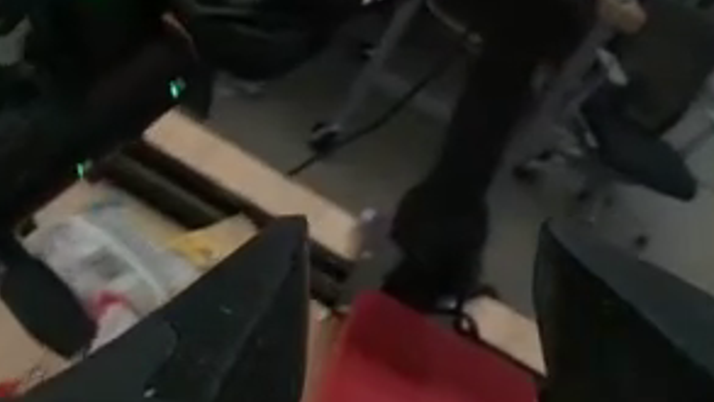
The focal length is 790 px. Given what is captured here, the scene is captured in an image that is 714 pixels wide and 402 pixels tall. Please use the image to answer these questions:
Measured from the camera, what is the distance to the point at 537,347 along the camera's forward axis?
92.0 centimetres

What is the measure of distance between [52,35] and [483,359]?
519 millimetres

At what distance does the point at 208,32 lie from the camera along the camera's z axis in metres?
0.361

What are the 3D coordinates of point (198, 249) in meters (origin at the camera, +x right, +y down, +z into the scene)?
(-0.141, 0.042, 0.712)

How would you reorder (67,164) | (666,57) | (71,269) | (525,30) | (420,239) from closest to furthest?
(67,164) → (525,30) → (71,269) → (420,239) → (666,57)

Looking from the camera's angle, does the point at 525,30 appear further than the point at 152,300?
No

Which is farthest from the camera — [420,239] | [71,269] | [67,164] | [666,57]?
[666,57]

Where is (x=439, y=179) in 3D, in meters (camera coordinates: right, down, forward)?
(0.073, -0.021, 0.702)

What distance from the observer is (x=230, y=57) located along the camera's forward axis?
0.374 meters

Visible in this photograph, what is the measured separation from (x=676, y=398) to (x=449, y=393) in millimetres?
697

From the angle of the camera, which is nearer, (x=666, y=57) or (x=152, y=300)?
(x=152, y=300)

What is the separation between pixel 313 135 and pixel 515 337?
2152 millimetres

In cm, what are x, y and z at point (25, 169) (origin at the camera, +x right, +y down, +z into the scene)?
(-14.7, -1.4, 35.0)

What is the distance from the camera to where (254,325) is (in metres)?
0.075

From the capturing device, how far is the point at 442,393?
29.47 inches

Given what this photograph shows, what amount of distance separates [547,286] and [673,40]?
12.280ft

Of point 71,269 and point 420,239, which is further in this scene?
point 420,239

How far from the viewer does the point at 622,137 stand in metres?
3.535

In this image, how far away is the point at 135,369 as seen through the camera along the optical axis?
6.6cm

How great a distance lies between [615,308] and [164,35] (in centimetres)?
32.1

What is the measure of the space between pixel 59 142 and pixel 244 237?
407mm

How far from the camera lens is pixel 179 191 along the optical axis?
80.7 cm

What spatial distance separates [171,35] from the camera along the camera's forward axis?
1.207ft
